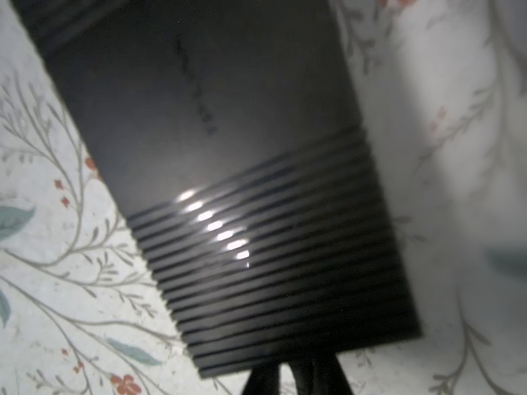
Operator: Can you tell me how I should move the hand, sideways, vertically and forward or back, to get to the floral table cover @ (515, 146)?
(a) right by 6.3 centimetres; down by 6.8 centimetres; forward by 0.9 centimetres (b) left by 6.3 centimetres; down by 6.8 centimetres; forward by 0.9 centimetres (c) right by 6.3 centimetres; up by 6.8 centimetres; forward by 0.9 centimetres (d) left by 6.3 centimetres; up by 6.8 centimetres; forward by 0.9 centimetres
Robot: (c) right by 6.3 centimetres; up by 6.8 centimetres; forward by 0.9 centimetres
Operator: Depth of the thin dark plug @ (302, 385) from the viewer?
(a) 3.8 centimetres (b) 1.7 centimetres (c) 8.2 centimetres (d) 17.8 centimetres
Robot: (c) 8.2 centimetres
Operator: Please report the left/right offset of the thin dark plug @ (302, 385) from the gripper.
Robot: Right by 0.3 centimetres.
